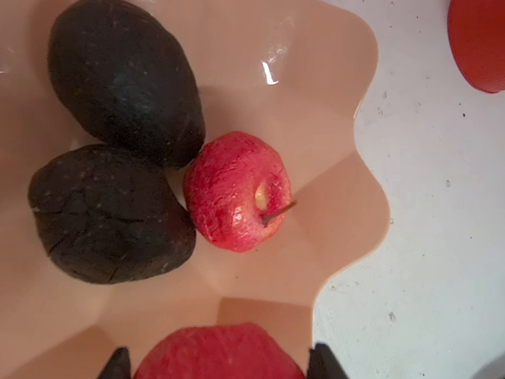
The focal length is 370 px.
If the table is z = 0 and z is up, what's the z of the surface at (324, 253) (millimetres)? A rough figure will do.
~47 millimeters.

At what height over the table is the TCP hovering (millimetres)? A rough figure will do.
~127 millimeters.

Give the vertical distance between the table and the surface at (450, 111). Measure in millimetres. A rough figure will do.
~0 millimeters.

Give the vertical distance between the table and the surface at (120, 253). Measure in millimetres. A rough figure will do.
~63 millimeters.

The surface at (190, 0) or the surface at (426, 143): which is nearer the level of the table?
The surface at (426, 143).

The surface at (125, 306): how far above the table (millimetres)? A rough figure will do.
~23 millimeters.

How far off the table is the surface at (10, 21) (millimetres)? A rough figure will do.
~29 millimeters.

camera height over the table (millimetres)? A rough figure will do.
~217 millimeters.

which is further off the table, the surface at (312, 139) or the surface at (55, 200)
The surface at (55, 200).

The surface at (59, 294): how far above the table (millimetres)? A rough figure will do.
~27 millimeters.

